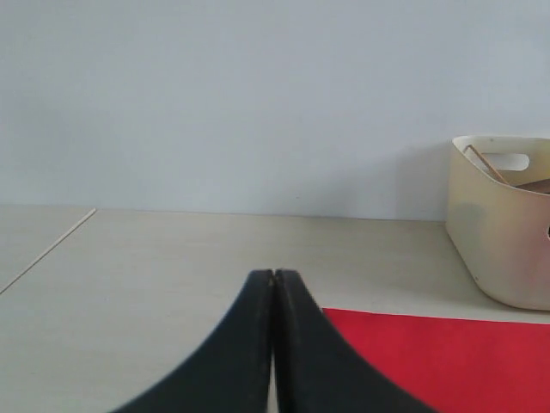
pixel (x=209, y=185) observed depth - 69.5 cm
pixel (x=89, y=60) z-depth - 62.7 cm
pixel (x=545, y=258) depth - 43.7 cm
